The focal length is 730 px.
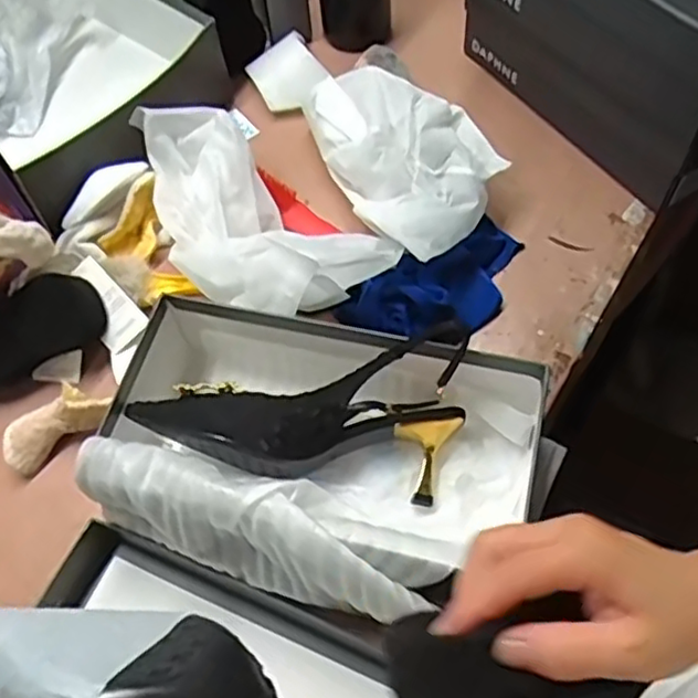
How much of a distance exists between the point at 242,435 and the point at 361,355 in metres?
0.113

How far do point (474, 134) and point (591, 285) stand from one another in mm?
174

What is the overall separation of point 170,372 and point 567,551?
0.388 metres

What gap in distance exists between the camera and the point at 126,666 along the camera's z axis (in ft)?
1.011

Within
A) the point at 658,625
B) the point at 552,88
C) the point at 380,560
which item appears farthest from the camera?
the point at 552,88

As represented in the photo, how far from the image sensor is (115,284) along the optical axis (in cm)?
62.8

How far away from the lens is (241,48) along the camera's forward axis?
30.38 inches

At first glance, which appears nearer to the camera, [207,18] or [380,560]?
[380,560]

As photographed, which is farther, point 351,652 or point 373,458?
point 373,458

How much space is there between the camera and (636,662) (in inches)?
12.28

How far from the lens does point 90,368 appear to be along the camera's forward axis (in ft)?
2.069

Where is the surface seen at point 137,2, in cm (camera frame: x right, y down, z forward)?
(-23.3, -38.1, 80.4)

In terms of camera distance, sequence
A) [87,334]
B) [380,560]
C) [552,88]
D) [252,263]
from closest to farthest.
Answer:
[380,560], [252,263], [87,334], [552,88]

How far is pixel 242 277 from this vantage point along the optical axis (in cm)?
55.6

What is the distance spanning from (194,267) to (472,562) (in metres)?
0.350

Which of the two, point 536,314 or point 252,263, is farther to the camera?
point 536,314

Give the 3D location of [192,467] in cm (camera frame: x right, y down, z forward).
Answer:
(-10.1, 7.6, 47.0)

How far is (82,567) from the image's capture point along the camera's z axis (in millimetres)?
544

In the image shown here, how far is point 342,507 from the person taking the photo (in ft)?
1.651

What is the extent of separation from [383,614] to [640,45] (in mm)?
479

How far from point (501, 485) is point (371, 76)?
39.6 centimetres

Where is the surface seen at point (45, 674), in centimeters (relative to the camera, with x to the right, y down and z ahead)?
(-12.7, 13.6, 30.5)

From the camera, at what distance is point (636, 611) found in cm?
31.5
